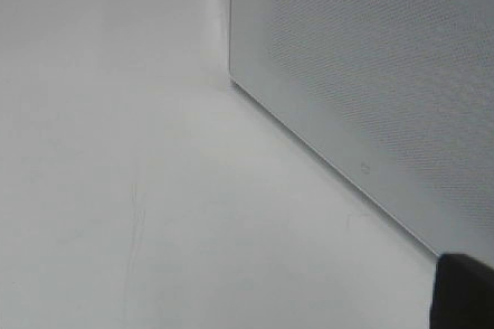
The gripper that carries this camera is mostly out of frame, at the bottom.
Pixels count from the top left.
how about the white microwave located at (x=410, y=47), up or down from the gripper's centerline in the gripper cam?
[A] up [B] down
[A]
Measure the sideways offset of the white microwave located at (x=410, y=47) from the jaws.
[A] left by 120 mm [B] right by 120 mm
[B]
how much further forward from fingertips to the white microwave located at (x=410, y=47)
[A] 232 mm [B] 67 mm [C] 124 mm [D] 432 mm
[A]
